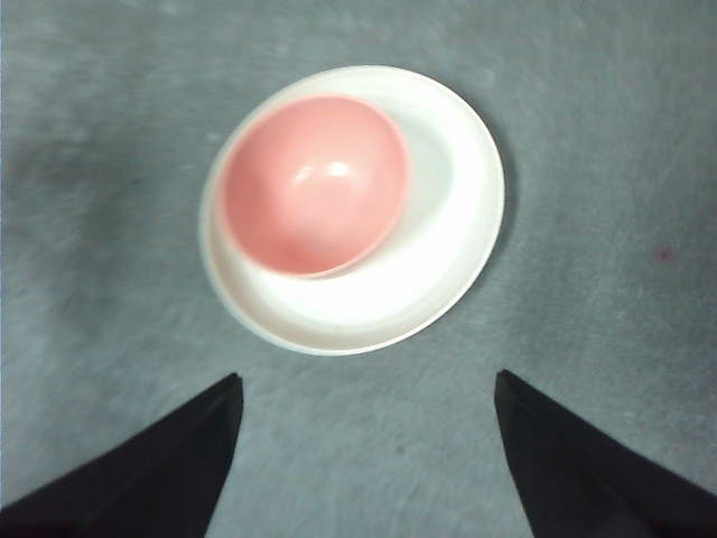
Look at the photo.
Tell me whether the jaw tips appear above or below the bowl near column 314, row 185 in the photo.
below
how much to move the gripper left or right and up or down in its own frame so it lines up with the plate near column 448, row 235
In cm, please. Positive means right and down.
5.4, 3.0
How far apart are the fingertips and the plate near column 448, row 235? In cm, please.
22.7
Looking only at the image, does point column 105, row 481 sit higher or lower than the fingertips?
lower
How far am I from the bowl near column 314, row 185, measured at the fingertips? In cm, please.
27.0
